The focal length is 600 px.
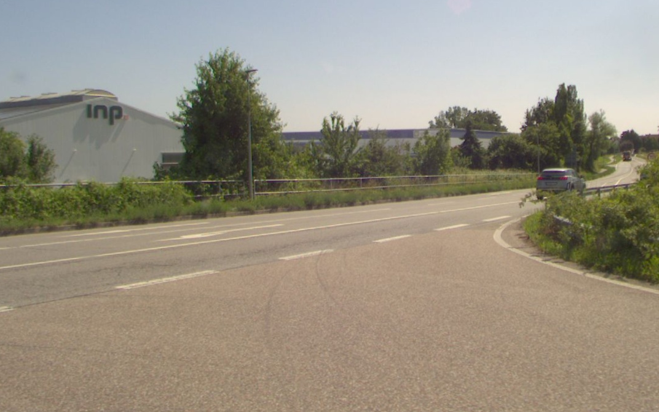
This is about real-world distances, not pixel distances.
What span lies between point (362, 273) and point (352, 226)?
7.98 meters

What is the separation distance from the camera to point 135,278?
29.6ft

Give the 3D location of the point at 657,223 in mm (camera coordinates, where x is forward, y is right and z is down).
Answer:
(8419, 4795, 256)

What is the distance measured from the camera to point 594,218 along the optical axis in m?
9.67

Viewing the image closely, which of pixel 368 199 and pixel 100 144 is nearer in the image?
pixel 368 199

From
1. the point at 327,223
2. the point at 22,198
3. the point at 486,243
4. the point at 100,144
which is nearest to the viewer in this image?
the point at 486,243

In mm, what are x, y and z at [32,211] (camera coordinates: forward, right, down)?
(20408, -9385, 139)

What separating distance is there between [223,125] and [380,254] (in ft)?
64.1

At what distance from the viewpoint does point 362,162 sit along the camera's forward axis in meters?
39.6

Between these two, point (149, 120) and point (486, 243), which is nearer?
point (486, 243)

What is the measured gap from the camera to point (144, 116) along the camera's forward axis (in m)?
61.6

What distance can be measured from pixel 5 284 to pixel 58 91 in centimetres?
6114

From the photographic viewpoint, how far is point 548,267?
9.10 metres

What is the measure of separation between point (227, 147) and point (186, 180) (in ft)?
11.7

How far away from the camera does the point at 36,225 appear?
58.6 ft

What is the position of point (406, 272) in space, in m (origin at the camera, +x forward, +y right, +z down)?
(8.96, 1.15, 0.94)

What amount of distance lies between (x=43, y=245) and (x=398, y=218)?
1032 cm

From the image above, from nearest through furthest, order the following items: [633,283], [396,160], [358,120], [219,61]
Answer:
[633,283] → [219,61] → [358,120] → [396,160]

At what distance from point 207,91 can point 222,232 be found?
1319cm

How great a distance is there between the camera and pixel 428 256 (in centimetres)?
1064

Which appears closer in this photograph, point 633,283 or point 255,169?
point 633,283

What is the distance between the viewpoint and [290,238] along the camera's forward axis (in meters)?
14.0

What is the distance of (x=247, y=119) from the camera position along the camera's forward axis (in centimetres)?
2898
